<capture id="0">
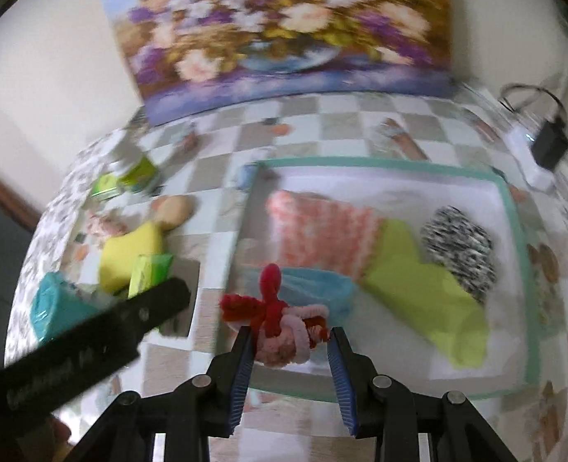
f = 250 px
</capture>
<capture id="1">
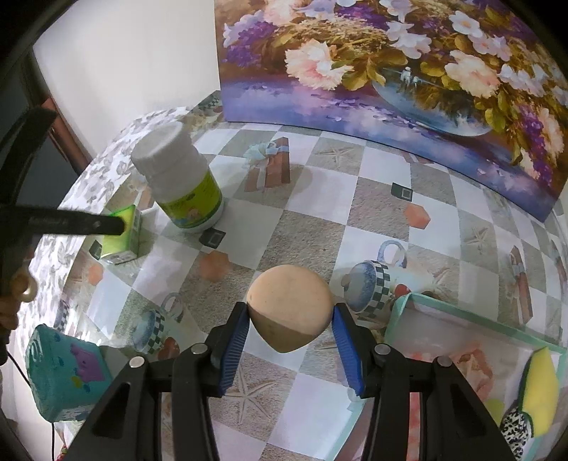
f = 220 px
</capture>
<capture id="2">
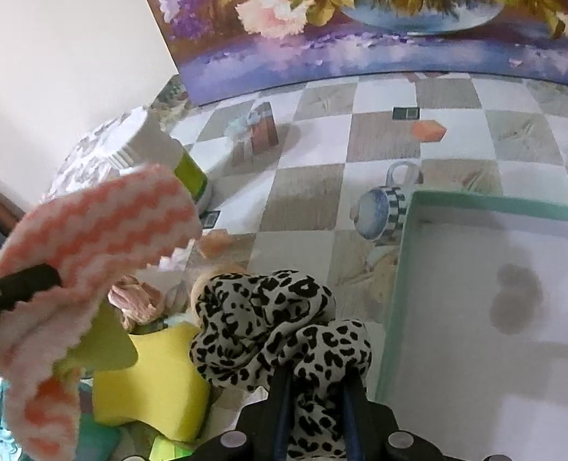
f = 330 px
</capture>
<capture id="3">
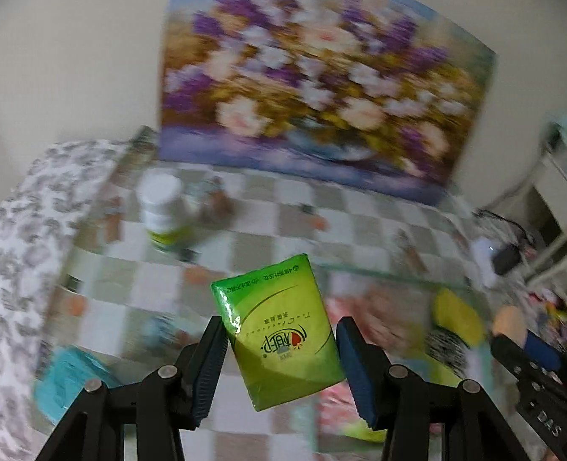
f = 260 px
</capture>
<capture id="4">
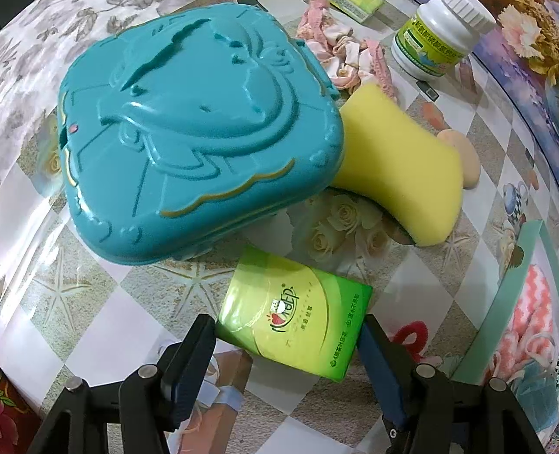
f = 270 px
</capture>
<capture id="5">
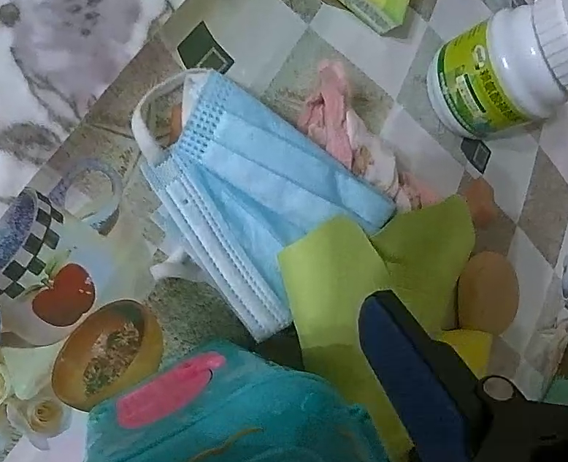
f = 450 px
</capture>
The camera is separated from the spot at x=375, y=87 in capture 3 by 36.8 cm.
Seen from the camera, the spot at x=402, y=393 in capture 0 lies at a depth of 6.0 cm.
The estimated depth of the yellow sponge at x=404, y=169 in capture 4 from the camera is 13.7 cm.
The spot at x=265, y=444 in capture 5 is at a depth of 10.2 cm.
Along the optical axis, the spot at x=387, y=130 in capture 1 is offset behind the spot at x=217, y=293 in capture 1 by 5.2 cm.
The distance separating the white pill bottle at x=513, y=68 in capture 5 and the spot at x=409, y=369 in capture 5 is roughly 15.7 cm.
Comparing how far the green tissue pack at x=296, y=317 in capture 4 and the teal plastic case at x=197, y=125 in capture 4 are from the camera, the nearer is the teal plastic case.
